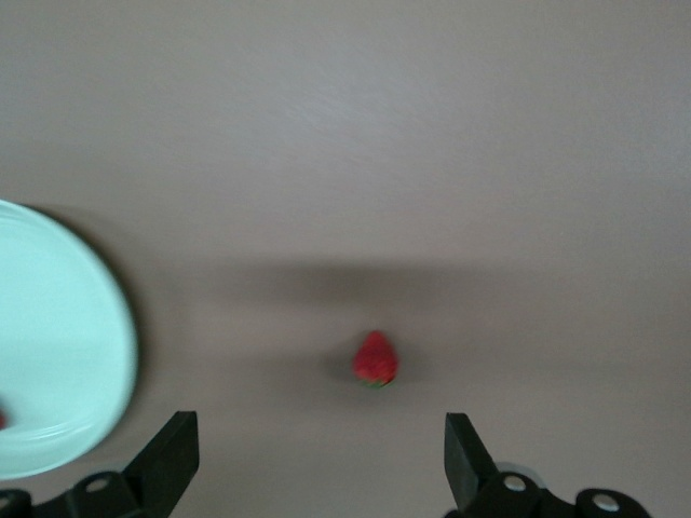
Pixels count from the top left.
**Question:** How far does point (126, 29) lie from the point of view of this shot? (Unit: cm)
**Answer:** 26.6 cm.

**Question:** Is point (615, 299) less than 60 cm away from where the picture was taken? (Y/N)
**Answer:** Y.

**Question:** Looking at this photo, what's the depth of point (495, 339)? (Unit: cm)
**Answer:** 30.3 cm.

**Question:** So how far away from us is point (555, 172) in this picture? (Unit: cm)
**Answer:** 28.3 cm.

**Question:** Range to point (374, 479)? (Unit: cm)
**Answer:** 32.3 cm.

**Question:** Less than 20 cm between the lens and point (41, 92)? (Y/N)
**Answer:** N.

